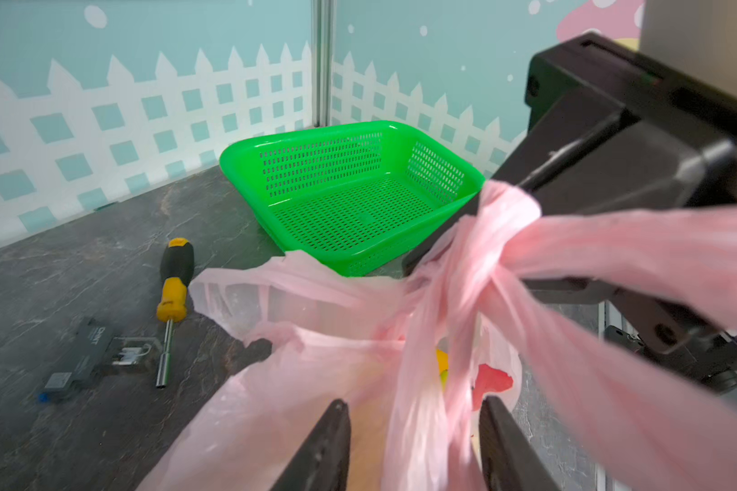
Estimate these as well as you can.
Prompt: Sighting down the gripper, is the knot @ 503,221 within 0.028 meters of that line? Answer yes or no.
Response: No

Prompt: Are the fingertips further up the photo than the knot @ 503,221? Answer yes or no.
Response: No

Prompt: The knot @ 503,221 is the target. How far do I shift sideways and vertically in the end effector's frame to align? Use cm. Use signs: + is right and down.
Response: (2.4, -6.0)

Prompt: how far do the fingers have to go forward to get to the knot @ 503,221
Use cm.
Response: 1.6

